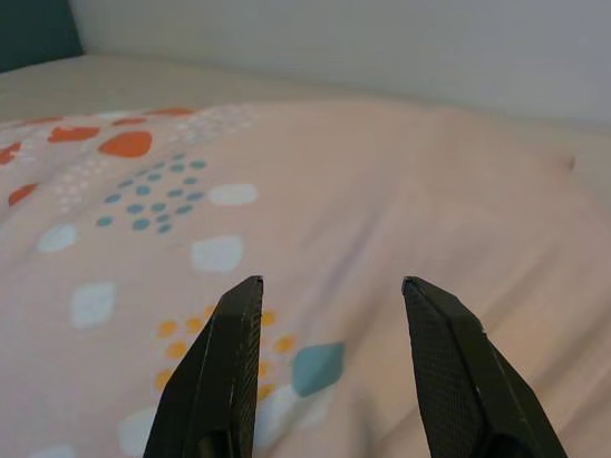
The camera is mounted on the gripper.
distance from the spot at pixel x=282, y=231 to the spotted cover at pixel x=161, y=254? 5.2 centimetres
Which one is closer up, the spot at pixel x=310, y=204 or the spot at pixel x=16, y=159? the spot at pixel x=310, y=204
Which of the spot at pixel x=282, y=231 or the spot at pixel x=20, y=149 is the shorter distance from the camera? the spot at pixel x=282, y=231
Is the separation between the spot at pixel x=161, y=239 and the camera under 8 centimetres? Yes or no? no
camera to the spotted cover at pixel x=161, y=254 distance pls 18.7 centimetres
